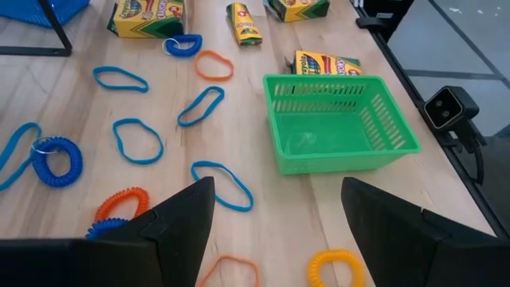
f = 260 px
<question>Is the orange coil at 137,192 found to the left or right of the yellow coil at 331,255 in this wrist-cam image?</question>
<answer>left</answer>
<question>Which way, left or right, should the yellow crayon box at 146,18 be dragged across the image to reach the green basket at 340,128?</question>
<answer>right</answer>
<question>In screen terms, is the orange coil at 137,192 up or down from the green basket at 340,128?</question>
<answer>down</answer>
